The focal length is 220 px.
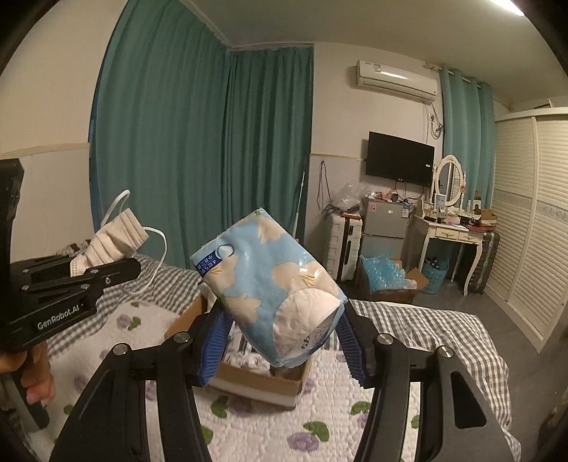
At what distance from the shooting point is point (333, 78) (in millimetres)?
1742

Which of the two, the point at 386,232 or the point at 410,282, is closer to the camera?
the point at 410,282

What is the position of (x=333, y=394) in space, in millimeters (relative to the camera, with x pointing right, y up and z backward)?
(87, -269, -303)

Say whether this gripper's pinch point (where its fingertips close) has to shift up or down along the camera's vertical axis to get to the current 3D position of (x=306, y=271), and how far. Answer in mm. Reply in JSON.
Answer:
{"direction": "up", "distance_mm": 22}

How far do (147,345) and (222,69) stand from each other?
245.8cm

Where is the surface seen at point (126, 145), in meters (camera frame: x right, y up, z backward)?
(-0.887, 0.529, -0.931)

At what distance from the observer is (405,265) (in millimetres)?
1931

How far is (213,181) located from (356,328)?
2180 mm

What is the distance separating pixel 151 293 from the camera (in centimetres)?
52.4

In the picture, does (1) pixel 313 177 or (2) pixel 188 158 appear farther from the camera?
(1) pixel 313 177

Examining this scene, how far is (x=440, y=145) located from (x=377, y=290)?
1696 mm

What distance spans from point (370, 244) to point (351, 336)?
6.001 feet

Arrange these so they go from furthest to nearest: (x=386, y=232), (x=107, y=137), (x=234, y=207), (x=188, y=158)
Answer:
(x=234, y=207), (x=386, y=232), (x=188, y=158), (x=107, y=137)

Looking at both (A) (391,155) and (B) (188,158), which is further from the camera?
(A) (391,155)

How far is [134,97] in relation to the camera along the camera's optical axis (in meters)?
0.85

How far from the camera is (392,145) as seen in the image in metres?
1.77

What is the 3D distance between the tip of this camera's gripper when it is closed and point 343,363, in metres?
0.34

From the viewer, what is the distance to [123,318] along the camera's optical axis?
399mm

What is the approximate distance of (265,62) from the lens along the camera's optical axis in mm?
1804

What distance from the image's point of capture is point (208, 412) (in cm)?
25.8

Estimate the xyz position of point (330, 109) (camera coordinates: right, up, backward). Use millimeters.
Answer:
(471, 1272, -1857)

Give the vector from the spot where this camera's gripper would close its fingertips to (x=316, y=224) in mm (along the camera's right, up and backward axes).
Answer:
(341, 186, -2067)

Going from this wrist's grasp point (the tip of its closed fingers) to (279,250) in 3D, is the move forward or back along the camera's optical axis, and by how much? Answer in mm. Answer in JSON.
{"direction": "back", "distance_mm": 26}

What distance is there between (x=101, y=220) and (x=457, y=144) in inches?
116.31

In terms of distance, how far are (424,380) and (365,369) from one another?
1.06 inches

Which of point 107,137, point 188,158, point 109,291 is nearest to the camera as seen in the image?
point 109,291

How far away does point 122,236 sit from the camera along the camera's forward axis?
174 mm
